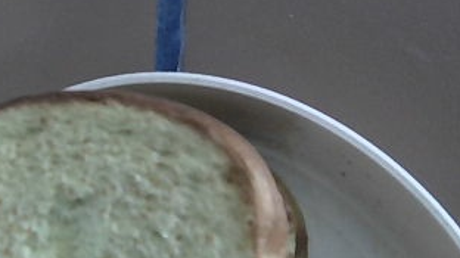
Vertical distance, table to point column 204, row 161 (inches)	2.6
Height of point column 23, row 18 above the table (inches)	0.0
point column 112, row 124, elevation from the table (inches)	2.6
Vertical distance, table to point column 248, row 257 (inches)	2.7
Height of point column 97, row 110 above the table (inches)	2.6
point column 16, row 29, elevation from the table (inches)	0.0
